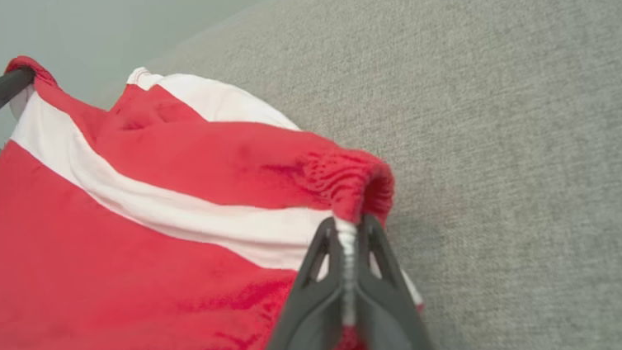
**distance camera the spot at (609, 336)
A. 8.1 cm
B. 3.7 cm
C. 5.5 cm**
A. 8.1 cm

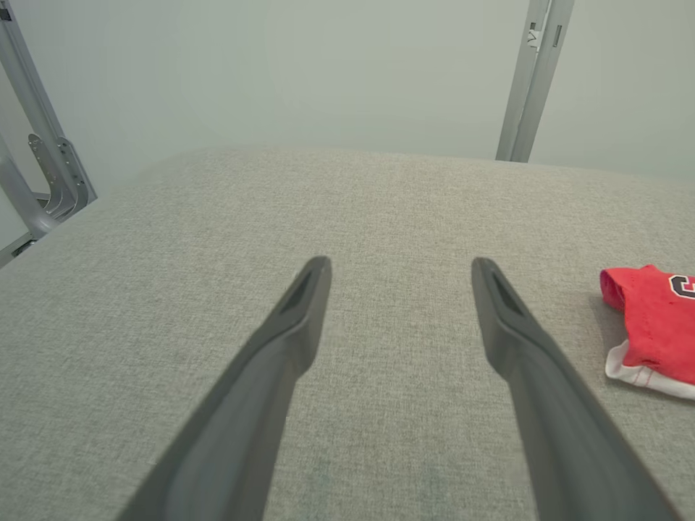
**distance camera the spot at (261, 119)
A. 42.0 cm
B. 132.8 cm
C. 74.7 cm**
C. 74.7 cm

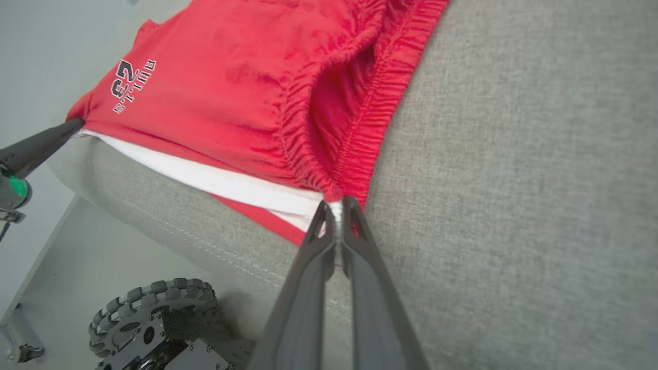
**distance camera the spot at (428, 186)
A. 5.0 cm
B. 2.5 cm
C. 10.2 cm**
C. 10.2 cm

